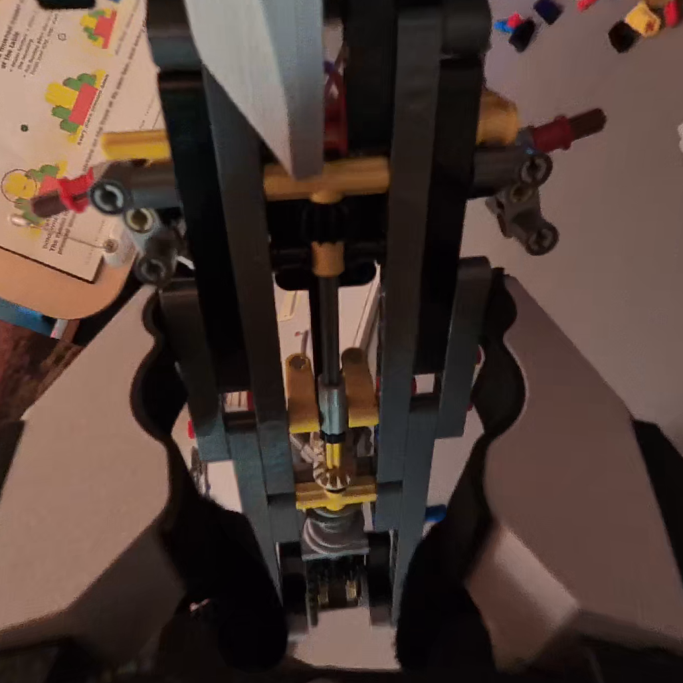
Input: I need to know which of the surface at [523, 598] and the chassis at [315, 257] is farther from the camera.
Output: the chassis at [315, 257]
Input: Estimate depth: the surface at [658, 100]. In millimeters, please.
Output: 211 mm
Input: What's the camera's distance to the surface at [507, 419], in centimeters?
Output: 9.5 cm
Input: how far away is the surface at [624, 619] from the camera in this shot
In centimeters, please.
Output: 6.2 cm
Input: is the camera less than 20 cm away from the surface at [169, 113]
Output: yes
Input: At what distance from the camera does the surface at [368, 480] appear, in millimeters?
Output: 145 mm
